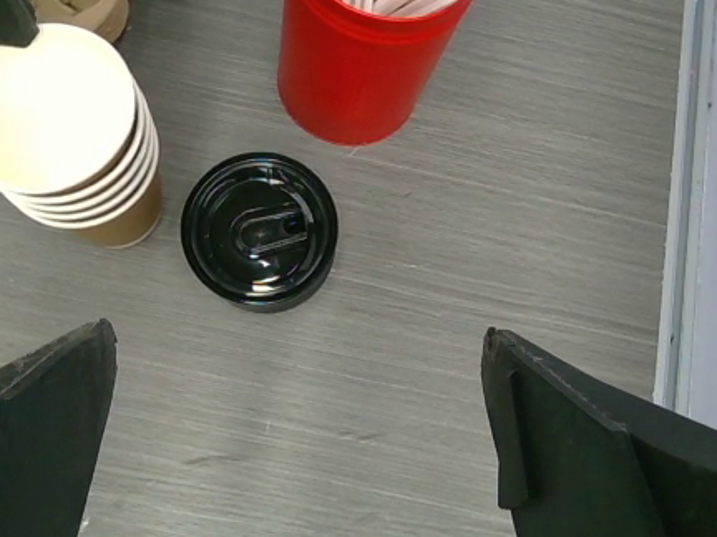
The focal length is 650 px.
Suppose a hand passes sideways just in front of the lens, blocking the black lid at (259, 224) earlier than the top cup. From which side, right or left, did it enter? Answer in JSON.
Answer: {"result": "right"}
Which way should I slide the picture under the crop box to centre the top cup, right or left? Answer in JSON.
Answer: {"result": "right"}
